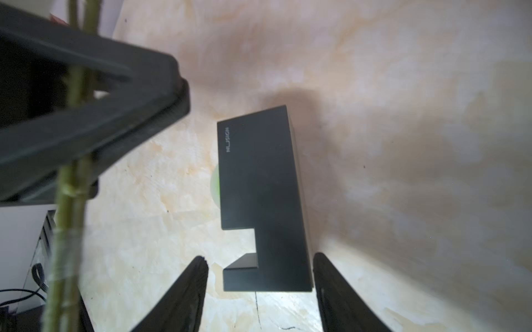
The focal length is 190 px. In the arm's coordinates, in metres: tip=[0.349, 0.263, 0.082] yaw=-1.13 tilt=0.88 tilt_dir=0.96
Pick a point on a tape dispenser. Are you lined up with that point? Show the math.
Tape dispenser: pixel (258, 178)
Going straight down, the gripper lands at: (278, 258)
Gap right in the image ≈ -0.013 m
Gap up in the image ≈ 0.046 m
Image right, in the arm's axes = (cos(yaw), sin(yaw)) = (cos(-1.13), sin(-1.13)) = (0.427, -0.904)
Image up, in the arm's axes = (-sin(yaw), cos(yaw)) = (0.904, 0.427)
Move = gap right * image right + gap up * image up = -0.013 * (0.427, -0.904) + 0.046 * (0.904, 0.427) = (0.036, 0.031) m
Goal = tip + move = (0.349, 0.263) + (0.036, 0.031) = (0.385, 0.294) m
Distance to move = sqrt(0.036^2 + 0.031^2) = 0.048 m
Lined up (within 0.02 m)? 0.048 >= 0.02, so no
